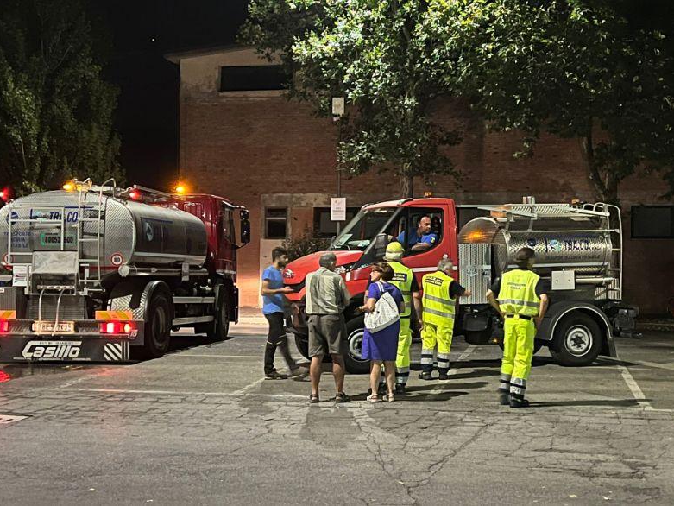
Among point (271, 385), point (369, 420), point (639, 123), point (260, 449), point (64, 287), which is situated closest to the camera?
point (260, 449)

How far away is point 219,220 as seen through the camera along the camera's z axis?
17.8m

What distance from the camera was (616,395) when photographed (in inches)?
412

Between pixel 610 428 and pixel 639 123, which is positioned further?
pixel 639 123

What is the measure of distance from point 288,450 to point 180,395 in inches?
133

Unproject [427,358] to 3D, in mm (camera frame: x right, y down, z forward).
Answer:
(1252, 1461, 11526)

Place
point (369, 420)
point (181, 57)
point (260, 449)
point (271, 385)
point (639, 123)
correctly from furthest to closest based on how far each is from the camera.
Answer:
point (181, 57) → point (639, 123) → point (271, 385) → point (369, 420) → point (260, 449)

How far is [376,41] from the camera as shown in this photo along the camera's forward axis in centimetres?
2103

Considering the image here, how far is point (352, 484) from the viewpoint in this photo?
244 inches

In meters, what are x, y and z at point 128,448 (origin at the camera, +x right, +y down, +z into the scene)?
(-1.84, 1.72, 7.37)

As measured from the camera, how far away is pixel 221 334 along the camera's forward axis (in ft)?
58.3

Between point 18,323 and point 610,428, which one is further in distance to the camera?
point 18,323

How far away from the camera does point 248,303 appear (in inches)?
1101

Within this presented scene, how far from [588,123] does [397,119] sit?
16.1ft

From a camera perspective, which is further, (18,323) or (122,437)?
(18,323)

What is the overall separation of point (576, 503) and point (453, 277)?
23.7 ft

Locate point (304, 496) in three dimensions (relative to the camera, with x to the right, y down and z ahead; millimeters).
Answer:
(-231, 1714, 5888)

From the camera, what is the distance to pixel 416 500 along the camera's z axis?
579cm

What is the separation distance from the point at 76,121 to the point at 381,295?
64.4 ft

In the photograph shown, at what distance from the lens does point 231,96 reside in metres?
28.6

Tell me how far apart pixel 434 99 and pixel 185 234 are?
13.4 m

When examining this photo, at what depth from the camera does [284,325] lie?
11949 millimetres

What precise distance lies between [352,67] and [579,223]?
9065 millimetres
